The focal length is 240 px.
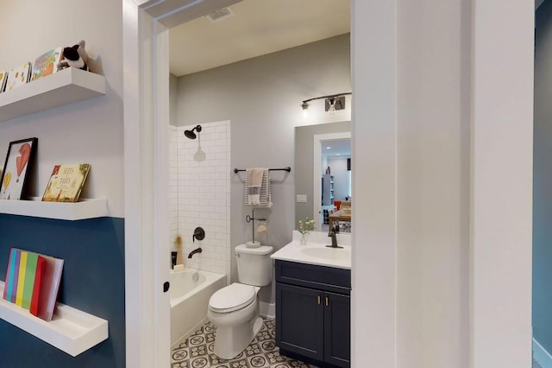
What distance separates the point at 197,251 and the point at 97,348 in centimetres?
164

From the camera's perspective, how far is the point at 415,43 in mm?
539

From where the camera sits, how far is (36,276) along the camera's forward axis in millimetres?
1145

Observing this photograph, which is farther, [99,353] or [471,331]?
[99,353]

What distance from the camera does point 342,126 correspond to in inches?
84.5

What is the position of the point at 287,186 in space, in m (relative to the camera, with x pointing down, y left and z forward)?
(0.02, -0.11, 2.35)

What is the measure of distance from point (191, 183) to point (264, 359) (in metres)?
1.87

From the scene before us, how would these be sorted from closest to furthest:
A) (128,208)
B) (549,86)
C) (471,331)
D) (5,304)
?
1. (471,331)
2. (128,208)
3. (5,304)
4. (549,86)

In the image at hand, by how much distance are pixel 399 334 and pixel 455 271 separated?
19cm

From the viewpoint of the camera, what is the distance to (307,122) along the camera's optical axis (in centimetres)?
227

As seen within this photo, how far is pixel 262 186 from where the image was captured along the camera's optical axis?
2350mm

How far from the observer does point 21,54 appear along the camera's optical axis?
1326 millimetres

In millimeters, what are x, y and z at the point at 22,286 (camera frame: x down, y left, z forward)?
(498, 1233, 1179)

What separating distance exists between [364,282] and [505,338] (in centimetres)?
26

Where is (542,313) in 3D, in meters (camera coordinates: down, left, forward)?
(0.91, -1.89, 1.72)

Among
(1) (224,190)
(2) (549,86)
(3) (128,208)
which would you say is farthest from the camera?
(1) (224,190)

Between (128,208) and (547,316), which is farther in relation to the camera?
(547,316)

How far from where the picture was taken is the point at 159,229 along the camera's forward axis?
96cm

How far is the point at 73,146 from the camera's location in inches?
44.3

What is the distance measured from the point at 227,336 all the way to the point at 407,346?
173 cm

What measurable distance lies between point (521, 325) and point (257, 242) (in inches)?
82.7

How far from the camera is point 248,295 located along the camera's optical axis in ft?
6.59
